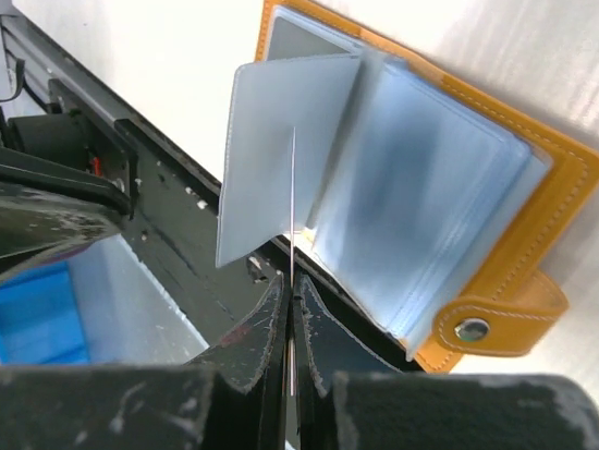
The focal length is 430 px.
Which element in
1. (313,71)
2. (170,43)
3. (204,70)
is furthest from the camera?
(170,43)

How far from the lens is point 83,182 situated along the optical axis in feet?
0.420

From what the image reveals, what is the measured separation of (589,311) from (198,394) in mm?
144

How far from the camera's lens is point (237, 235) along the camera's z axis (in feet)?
0.572

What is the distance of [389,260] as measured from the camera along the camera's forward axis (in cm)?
17.2

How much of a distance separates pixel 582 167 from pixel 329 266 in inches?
4.41

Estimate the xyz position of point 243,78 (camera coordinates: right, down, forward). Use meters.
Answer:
(-0.017, -0.044, 0.129)

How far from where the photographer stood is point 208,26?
24.4cm

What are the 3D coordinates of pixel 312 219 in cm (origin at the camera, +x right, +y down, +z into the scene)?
(0.6, -0.3, 20.3)

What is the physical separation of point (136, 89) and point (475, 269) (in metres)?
0.291

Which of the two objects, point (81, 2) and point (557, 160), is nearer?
point (557, 160)

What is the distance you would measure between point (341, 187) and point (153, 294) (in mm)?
285

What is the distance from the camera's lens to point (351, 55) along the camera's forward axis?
162 mm

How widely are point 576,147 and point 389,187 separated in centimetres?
6.3

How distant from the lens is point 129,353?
20.46 inches

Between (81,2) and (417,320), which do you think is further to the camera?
(81,2)

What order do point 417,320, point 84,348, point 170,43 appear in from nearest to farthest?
1. point 417,320
2. point 170,43
3. point 84,348

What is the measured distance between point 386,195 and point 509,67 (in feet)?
0.198

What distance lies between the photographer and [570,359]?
0.142 meters

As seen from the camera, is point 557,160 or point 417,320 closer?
point 557,160

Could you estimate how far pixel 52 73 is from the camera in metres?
0.472

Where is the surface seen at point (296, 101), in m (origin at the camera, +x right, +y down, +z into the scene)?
(-0.001, -0.044, 0.152)

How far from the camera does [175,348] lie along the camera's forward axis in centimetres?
39.8
